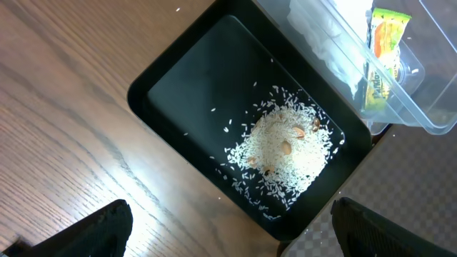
Input: How far forward until the jaws are level with the rice @ (301,156), in cm? Tell me briefly.
Output: Estimated 20.7 cm.
Input: Which way must you shift to be aligned with the rice @ (301,156): left or right? Answer in a sentence.
Output: The answer is right.
